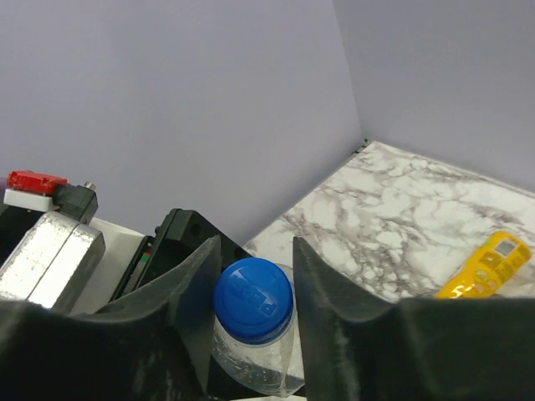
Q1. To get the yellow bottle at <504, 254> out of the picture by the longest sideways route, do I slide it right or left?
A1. Left

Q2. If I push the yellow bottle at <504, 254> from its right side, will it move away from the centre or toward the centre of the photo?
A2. Toward the centre

